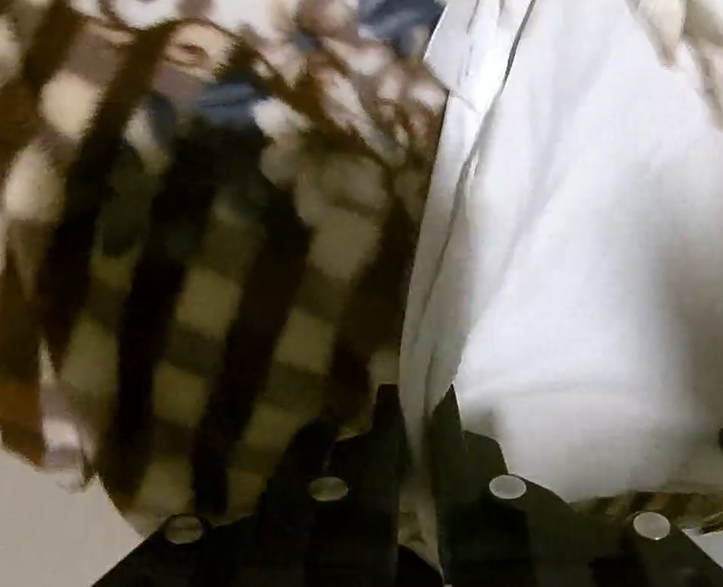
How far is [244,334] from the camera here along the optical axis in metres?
0.118

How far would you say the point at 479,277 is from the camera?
0.130 meters

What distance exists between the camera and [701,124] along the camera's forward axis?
15.9 cm

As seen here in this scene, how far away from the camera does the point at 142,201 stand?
107mm

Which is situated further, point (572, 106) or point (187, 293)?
point (572, 106)

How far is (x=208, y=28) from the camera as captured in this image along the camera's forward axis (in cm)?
11.1

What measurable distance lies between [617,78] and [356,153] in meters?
0.114

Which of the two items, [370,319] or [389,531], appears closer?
[389,531]

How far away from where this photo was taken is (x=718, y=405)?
15.4 centimetres

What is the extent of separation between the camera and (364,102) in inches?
5.01

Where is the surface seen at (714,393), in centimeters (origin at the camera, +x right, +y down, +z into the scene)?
(14.8, 4.5, 15.4)

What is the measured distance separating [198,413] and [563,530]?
9.1 centimetres

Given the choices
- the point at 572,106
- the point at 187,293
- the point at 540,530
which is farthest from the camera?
the point at 572,106

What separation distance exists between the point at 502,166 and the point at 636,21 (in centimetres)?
11.2

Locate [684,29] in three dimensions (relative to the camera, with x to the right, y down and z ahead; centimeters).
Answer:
(15.1, -12.6, 15.7)

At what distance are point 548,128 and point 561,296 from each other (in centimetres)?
5.7

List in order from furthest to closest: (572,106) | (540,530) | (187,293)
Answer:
1. (572,106)
2. (187,293)
3. (540,530)

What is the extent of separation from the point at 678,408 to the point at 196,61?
8.14 inches

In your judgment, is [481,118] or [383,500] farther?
[481,118]

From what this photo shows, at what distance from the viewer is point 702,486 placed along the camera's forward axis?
0.482 feet

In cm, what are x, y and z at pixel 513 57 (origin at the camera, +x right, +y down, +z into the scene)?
(4.9, -7.9, 13.6)

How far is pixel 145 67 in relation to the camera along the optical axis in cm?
10.4
